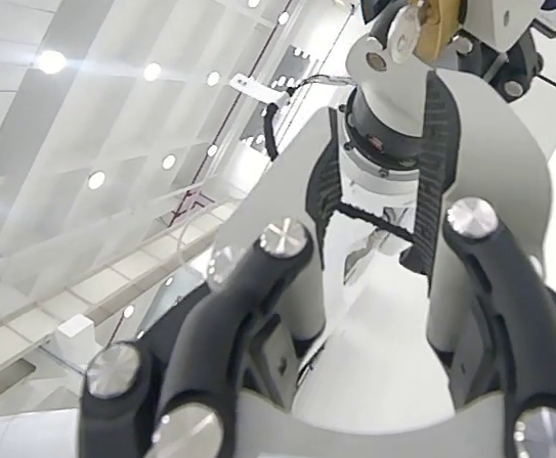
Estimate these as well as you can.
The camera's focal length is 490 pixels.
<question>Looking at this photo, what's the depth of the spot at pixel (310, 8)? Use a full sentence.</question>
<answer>In camera coordinates, the spot at pixel (310, 8) has a depth of 5640 millimeters.</answer>
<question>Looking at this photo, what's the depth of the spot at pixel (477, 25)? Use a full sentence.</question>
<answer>In camera coordinates, the spot at pixel (477, 25) has a depth of 153 millimeters.</answer>
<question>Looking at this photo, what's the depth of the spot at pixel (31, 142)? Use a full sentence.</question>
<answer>In camera coordinates, the spot at pixel (31, 142) has a depth of 4176 millimeters.</answer>
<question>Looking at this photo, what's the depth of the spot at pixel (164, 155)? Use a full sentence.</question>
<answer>In camera coordinates, the spot at pixel (164, 155) has a depth of 5965 millimeters.</answer>
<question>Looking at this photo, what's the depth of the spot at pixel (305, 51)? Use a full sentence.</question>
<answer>In camera coordinates, the spot at pixel (305, 51) has a depth of 5762 millimeters.</answer>
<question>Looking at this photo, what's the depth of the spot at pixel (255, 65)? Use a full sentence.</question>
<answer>In camera coordinates, the spot at pixel (255, 65) has a depth of 5955 millimeters.</answer>
